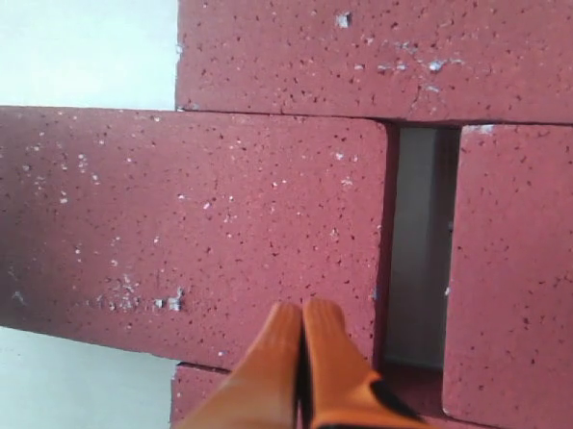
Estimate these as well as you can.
* **end effector advance needed to reach the brick at [532, 340]:** 5.3 centimeters
* **the brick at [532, 340] side relative to gripper (left/right):** right
* **Camera frame vertical offset sign from the gripper's centerline for the brick at [532, 340]:** down
